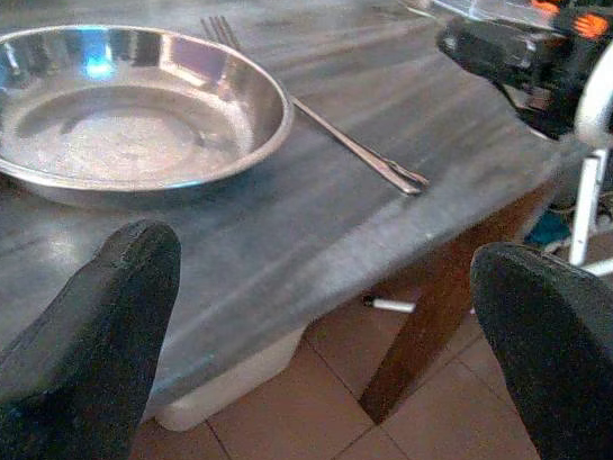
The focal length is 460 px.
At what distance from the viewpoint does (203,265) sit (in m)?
0.19

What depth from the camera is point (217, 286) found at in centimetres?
18.2

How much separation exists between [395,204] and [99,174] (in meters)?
0.15

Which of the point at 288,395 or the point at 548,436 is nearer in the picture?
the point at 548,436

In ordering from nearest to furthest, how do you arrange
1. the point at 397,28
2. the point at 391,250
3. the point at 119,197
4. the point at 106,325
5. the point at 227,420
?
the point at 106,325, the point at 119,197, the point at 391,250, the point at 397,28, the point at 227,420

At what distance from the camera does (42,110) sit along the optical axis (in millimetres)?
231

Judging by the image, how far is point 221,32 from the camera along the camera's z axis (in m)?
0.38

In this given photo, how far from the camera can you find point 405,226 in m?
0.24

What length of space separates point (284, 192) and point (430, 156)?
11.3 centimetres

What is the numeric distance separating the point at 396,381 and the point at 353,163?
615 millimetres

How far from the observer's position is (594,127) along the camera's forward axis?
20.0 centimetres

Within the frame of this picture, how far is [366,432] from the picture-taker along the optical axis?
871mm

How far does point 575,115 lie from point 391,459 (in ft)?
2.60

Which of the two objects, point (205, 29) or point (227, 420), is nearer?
point (205, 29)

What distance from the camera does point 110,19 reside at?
0.35 m

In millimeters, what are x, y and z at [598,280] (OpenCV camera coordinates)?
(49, 8, 77)

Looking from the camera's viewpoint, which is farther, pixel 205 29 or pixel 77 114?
pixel 205 29

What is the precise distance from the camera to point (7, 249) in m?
0.17

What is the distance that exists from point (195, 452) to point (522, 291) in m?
0.83

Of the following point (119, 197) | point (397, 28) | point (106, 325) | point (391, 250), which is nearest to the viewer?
point (106, 325)

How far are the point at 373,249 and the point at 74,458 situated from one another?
0.17 metres

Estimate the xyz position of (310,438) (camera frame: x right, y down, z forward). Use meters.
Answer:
(0.008, 0.382, 0.842)

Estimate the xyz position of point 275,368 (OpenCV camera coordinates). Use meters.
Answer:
(-0.059, 0.260, 0.861)
